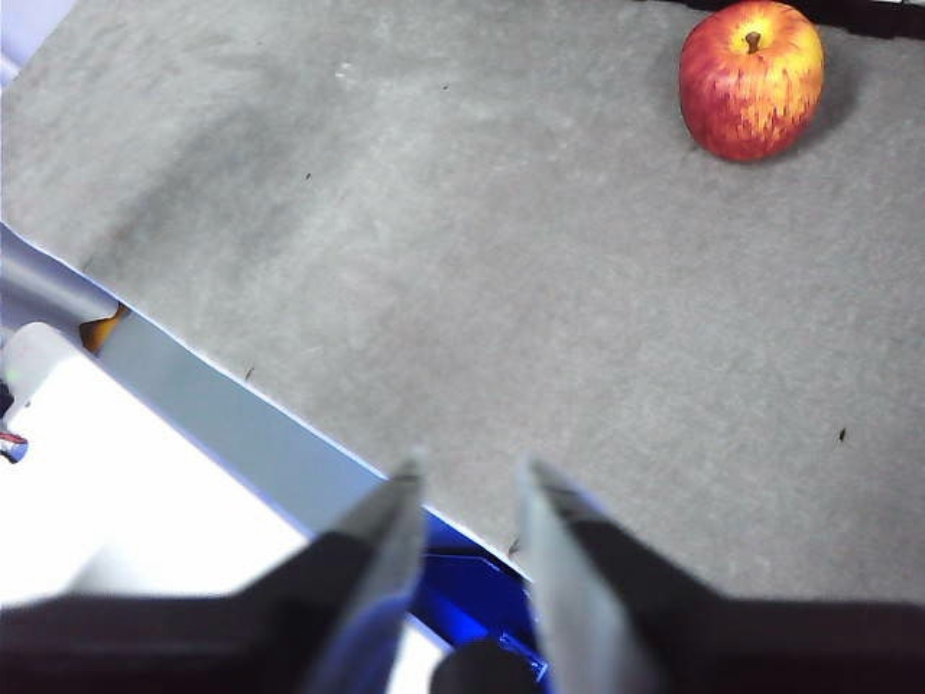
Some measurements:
- How far would my fingertips travel in a straight line to get to the apple?
1. 0.124 meters
2. 0.271 meters
3. 0.595 meters
4. 1.305 meters
- 2
